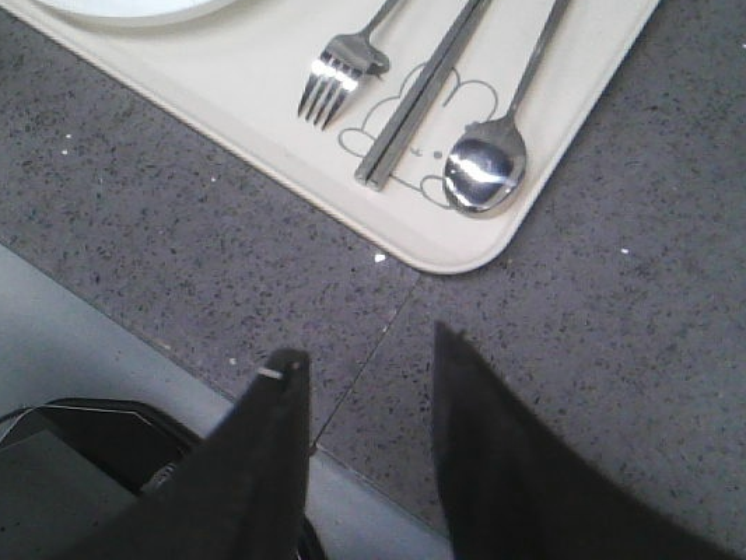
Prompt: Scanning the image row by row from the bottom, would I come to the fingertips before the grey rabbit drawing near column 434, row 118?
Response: Yes.

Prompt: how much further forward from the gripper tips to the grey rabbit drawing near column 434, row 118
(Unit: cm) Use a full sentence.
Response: Depth-wise, along the approach, the grey rabbit drawing near column 434, row 118 lies in front of the fingers by 24.1cm.

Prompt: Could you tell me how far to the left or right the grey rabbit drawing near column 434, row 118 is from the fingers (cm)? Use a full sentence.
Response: I need to move sideways to line up with the grey rabbit drawing near column 434, row 118, and the move is 3.1cm to the right.

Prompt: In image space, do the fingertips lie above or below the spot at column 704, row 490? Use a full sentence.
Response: The fingertips appear above the spot at column 704, row 490 in the 2D image.

